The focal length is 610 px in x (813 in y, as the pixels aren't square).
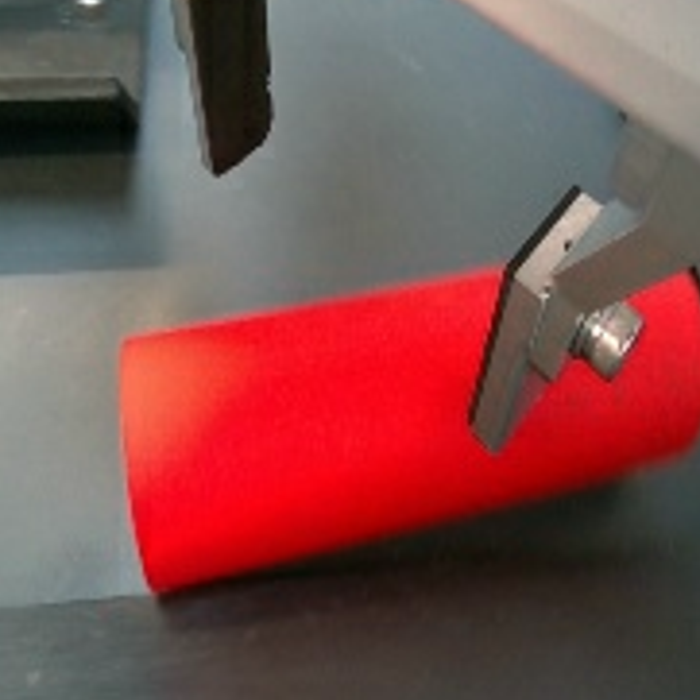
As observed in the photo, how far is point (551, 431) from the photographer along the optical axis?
0.505ft

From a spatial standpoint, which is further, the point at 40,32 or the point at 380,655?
the point at 40,32

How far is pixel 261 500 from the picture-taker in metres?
0.140

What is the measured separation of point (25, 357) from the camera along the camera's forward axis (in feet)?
0.628

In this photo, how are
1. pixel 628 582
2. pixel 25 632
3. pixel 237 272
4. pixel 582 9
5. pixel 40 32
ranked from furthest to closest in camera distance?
1. pixel 40 32
2. pixel 237 272
3. pixel 628 582
4. pixel 25 632
5. pixel 582 9

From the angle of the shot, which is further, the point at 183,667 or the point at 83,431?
the point at 83,431

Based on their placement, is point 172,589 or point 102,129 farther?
point 102,129

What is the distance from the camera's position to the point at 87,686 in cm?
13.9

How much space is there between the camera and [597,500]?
0.189 metres

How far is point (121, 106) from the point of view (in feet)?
0.689

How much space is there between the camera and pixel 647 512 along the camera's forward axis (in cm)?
19.0

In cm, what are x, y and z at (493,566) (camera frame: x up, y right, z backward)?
(-4.6, 4.0, -17.1)

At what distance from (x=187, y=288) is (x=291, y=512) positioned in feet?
0.296

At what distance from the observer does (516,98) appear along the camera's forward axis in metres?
0.267

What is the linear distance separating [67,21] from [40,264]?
0.306 ft

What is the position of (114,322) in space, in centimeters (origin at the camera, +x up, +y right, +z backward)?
(0.7, -7.9, -20.0)

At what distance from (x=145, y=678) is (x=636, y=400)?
135mm

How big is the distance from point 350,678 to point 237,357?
67mm

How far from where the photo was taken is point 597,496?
0.623ft

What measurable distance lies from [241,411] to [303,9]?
19.0cm

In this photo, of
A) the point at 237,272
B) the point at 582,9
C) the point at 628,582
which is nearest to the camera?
the point at 582,9

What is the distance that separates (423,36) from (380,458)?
0.186 meters

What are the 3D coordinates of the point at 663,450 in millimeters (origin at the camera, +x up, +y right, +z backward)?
(-21, 87, -169)
